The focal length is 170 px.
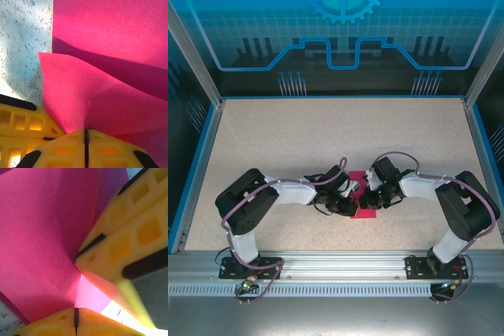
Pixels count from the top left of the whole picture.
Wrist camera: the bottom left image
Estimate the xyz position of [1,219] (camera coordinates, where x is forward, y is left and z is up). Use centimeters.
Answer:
(6.0, 3.0, 1.2)

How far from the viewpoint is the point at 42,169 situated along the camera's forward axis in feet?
0.226

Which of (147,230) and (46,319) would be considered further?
(46,319)

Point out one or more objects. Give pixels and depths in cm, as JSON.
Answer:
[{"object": "paper sheet", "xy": [21, 236], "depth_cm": 6.6}]

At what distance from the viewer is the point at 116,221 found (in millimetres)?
70

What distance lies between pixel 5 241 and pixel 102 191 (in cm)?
5.6

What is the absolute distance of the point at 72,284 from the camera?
0.288ft

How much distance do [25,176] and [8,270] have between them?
0.120ft

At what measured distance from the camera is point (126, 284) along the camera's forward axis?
49 millimetres

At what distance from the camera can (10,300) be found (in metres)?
0.067

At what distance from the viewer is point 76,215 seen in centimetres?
8.3

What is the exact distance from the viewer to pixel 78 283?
0.090 m

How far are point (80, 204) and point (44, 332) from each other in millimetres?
60

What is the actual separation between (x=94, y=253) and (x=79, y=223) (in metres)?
0.021

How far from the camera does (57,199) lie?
7.5 cm

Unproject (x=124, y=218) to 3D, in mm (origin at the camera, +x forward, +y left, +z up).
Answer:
(67, -16, 13)

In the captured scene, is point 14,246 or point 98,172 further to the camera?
point 98,172
